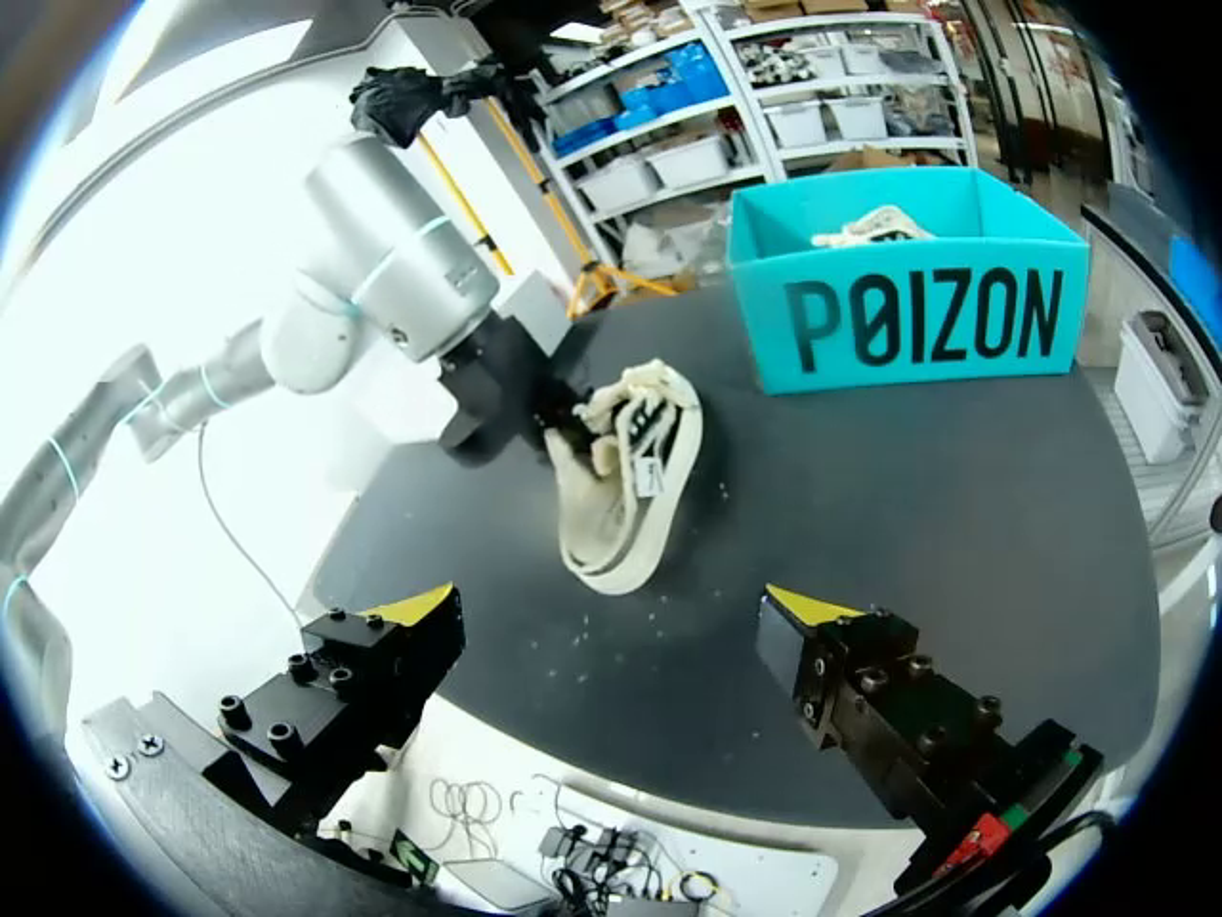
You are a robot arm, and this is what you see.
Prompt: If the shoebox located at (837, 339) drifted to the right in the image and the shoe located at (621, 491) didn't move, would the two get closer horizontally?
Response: no

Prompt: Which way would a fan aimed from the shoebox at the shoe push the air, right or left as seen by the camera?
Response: left

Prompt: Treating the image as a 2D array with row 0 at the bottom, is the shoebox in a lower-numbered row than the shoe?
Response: no

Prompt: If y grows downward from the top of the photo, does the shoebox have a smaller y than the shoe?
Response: yes

